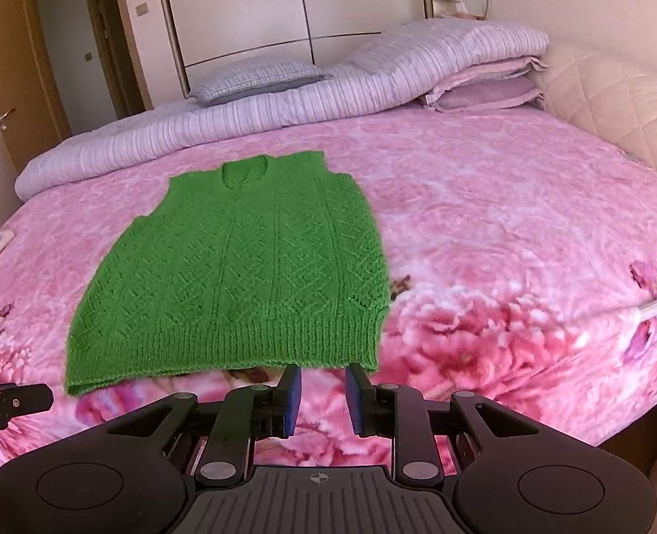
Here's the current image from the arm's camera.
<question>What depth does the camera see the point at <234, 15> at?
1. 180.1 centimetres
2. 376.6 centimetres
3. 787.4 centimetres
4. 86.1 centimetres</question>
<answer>1.</answer>
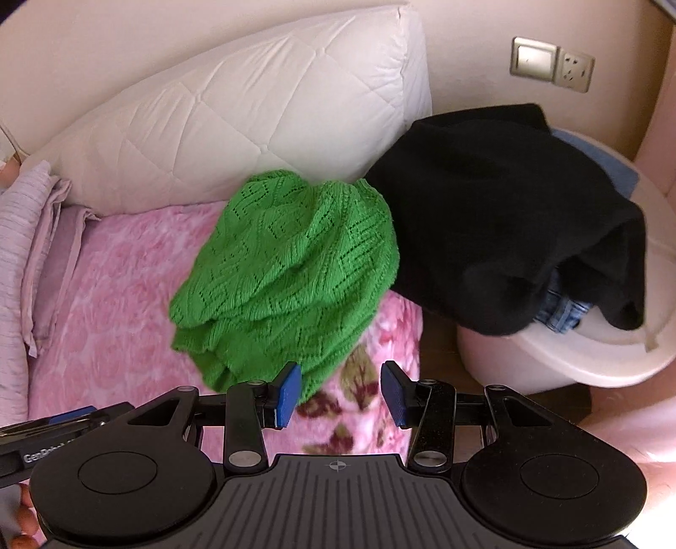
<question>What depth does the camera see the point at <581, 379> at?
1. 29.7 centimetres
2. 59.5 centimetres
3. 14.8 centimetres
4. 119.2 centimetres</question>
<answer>1.</answer>
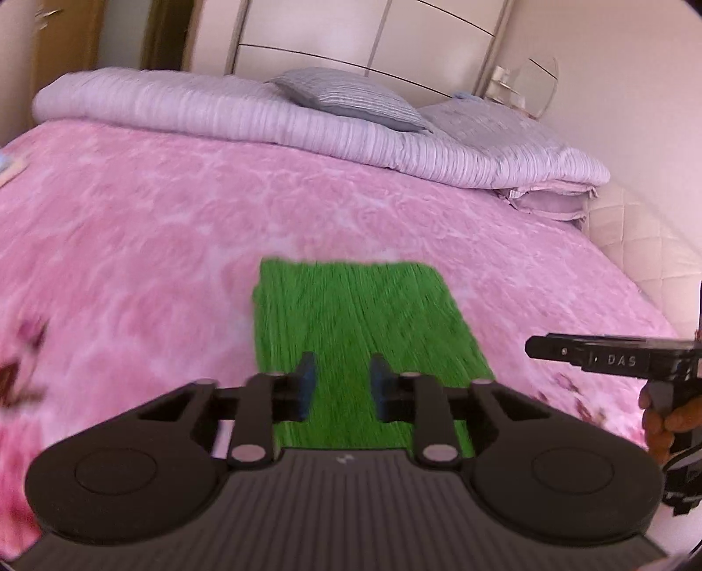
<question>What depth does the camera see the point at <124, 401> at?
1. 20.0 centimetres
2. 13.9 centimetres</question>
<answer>1.</answer>
